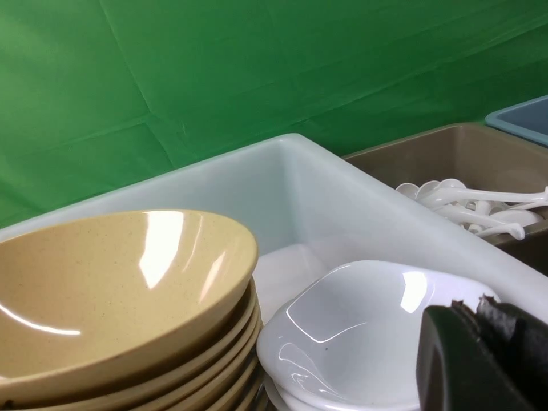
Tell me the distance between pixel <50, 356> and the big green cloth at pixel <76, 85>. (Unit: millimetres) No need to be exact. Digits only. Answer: 362
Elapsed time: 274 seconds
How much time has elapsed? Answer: 274 seconds
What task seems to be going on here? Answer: The gripper seems to be picking up or placing dishes in a bin.
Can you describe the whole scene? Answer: A stack of glossy tan bowls and some white bowls sit in a pale plastic bin, with part of a black gripper at the lower right. Behind it to the right is a brown bin holding white spoons, with the edge of a blue container beyond. A green sheet fills the background.
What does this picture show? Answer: It shows tan and white bowls in a pale bin, with white spoons in a brown bin behind and a green backdrop.
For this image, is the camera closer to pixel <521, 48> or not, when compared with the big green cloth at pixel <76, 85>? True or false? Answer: False
